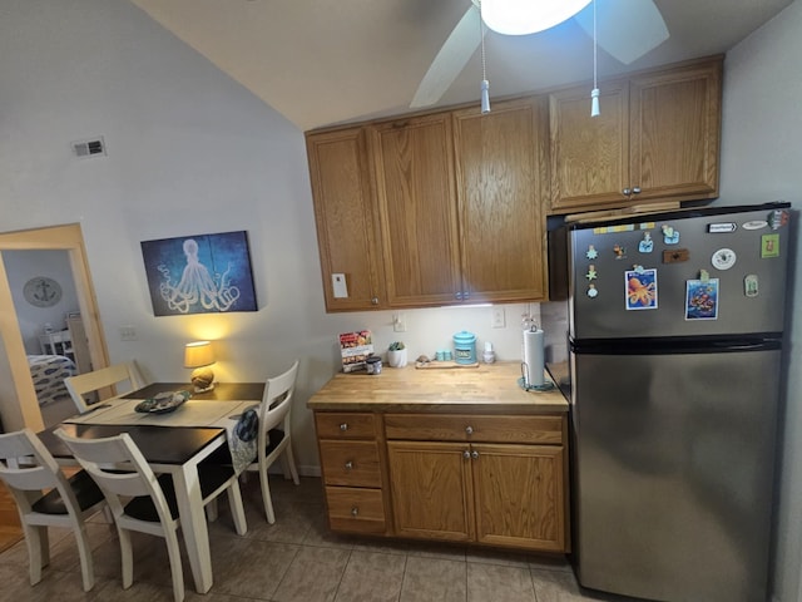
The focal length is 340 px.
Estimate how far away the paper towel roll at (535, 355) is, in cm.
167.2
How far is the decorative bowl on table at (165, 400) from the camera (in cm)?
212.1
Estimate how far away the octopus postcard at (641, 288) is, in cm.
131.6
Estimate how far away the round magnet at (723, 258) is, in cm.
124.5
